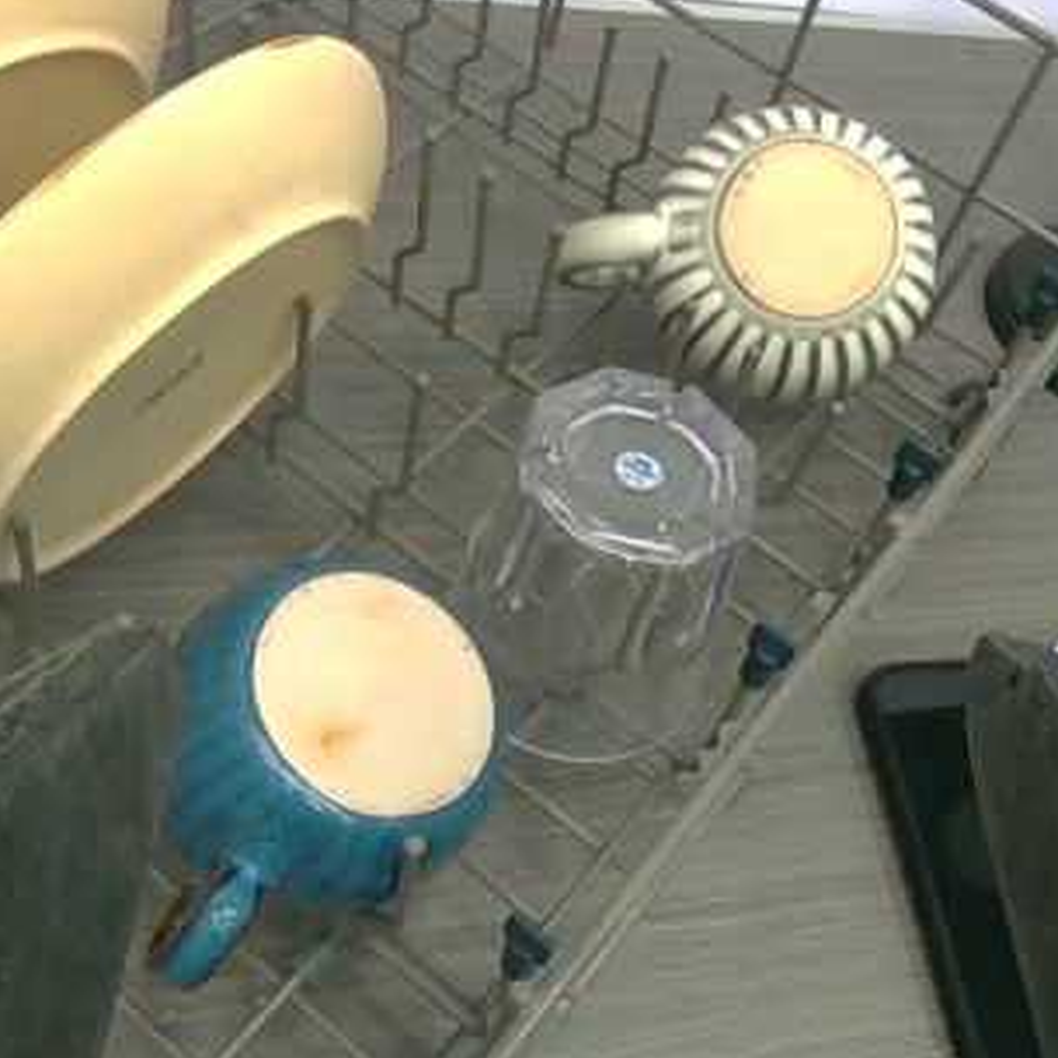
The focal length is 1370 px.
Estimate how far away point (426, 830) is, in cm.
30.9
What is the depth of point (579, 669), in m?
0.383
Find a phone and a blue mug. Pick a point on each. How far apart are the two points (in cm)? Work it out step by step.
Phone: pixel (913, 708), depth ≈ 47.4 cm
Blue mug: pixel (339, 697), depth ≈ 31.1 cm
Difference across the image ≈ 17.0 cm
Depth difference = 47.4 - 31.1 = 16.3 cm
Total distance = √(difference across the image² + depth difference²) = √(17.0² + 16.3²) = 23.6 cm
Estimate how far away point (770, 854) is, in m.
0.441
